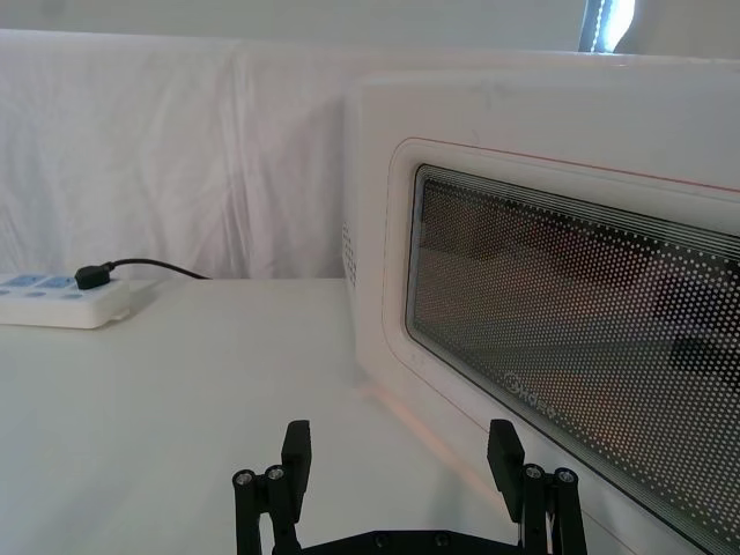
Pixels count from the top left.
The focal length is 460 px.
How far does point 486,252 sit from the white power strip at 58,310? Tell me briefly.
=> The distance from the white power strip at 58,310 to point 486,252 is 0.445 meters.
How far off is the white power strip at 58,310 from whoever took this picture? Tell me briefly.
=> The white power strip at 58,310 appears at a camera distance of 0.467 meters.
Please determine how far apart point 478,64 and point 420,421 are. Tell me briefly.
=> The Euclidean distance from point 478,64 to point 420,421 measures 0.487 meters.
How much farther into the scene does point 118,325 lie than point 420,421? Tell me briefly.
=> Compared with point 420,421, point 118,325 is farther from the lens by 0.134 meters.
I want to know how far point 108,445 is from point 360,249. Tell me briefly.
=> Measured in 3D, the distance from point 108,445 to point 360,249 is 0.228 meters.
